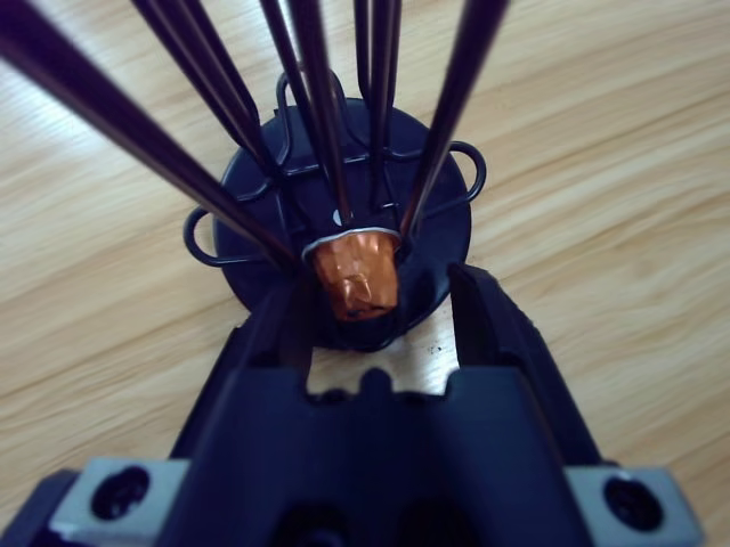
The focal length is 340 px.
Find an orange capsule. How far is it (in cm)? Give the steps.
Position in the image: (355, 274)
Edge pixels: (349, 231), (358, 320)
Apparent size = √((358 - 349)² + (320 - 231)²) = 89 px
Physical size ≈ 3.0 cm
Depth = focal length · physical size / apparent size = 340 · 3.0 / 89 = 11.5 cm
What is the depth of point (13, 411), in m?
0.14
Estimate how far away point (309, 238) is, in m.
0.14
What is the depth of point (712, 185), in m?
0.16
